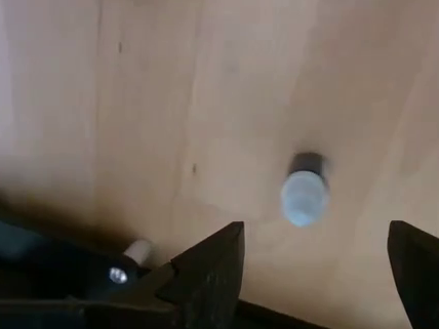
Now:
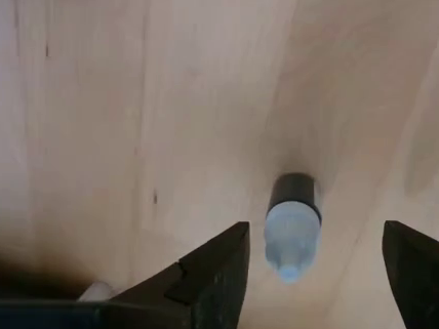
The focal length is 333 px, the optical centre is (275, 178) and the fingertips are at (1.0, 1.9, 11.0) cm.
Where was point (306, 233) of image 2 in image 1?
[315, 195]
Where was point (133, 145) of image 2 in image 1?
[180, 125]
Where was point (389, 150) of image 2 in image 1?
[385, 137]
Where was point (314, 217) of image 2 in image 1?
[321, 185]
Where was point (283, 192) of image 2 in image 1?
[298, 164]
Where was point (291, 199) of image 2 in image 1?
[305, 169]
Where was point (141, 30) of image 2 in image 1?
[194, 31]
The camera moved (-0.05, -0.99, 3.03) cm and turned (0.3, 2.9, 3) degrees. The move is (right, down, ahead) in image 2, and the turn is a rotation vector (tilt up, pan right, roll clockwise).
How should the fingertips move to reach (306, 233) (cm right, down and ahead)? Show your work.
Match in image 1: (315, 195)
Lens distortion: small
With the camera's turn undone = (315, 195) rotated by (-0.3, -2.9, -3) degrees = (299, 195)
Shift in y = 195 − 233 = -38 px
Pixels from centre = 195 − 178 = 17 px
Depth = (focal length × move down − pixels from centre × move ahead) ÷ shift = (333 × (-0.99) − 17 × 3.03) ÷ (-38) = (-329.67 − 51.51) ÷ (-38) = -381.18 ÷ (-38) = 10.0 cm
Right of the camera = (x − centre x) × depth ÷ focal length = (306 − 275) × 10.0 ÷ 333 = 0.9 cm
Down from the camera = (y − centre y) × depth ÷ focal length = (233 − 178) × 10.0 ÷ 333 = 1.7 cm
Offset = (right, down, depth) − fingertips = (0.9, 1.7, 10.0) − (1.0, 1.9, 11.0) = (-0.1, -0.2, -1.0) cm
Would closing now pinch that exact spot? yes
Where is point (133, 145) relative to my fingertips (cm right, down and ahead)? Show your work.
Match in image 1: (180, 125)
Lens distortion: small
With the camera's turn undone = (180, 125) rotated by (-0.3, -2.9, -3) degrees = (159, 132)
Shift in x = 159 − 133 = 26 px
Pixels from centre = 159 − 275 = -116 px
Depth = (focal length × move right − pixels from centre × move ahead) ÷ shift = (333 × (-0.05) − (-116) × 3.03) ÷ 26 = (-16.65 − (-351.48)) ÷ 26 = 334.83 ÷ 26 = 12.9 cm
Right of the camera = (x − centre x) × depth ÷ focal length = (133 − 275) × 12.9 ÷ 333 = -5.5 cm
Down from the camera = (y − centre y) × depth ÷ focal length = (145 − 178) × 12.9 ÷ 333 = -1.3 cm
Offset = (right, down, depth) − fingertips = (-5.5, -1.3, 12.9) − (1.0, 1.9, 11.0) = (-6.5, -3.2, 1.9) cm
Would closing now pinch that exact spot? no
